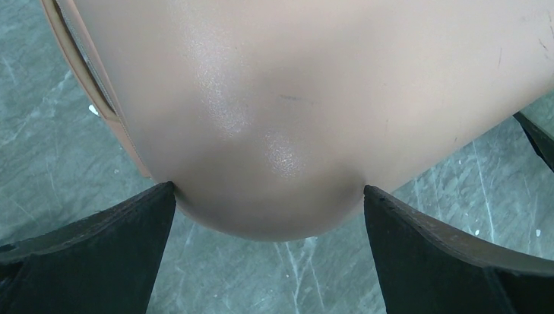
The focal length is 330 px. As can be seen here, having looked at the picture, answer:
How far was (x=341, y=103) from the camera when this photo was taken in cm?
14.5

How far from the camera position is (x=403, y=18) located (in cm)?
15.1

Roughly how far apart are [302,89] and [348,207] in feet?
0.203

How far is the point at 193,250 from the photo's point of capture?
0.339m

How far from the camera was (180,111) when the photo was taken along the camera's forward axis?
13.6 cm

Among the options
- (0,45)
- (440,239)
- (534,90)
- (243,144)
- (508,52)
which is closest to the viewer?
(440,239)

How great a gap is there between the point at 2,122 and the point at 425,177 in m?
0.464

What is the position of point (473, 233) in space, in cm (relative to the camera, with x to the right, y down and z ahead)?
(26.0, 10.1, 42.7)

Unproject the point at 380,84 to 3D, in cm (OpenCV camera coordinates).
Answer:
(4.8, -3.4, 15.0)

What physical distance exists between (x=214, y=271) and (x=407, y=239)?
0.282m

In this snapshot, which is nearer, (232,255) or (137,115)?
(137,115)

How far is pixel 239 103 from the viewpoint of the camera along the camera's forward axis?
0.136m

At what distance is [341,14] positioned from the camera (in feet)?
0.463

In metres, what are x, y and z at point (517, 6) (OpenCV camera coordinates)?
(0.131, -0.082, 0.174)

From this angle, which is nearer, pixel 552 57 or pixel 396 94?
pixel 396 94

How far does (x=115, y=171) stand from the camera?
12.87 inches

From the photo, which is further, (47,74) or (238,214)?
(47,74)

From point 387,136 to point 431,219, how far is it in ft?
0.195

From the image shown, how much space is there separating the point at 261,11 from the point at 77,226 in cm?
10.2

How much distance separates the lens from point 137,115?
141 millimetres

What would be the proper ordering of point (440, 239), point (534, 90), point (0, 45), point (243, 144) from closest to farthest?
point (440, 239), point (243, 144), point (534, 90), point (0, 45)

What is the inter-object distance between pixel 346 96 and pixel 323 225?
0.063 metres

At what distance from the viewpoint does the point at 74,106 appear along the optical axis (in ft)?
1.057
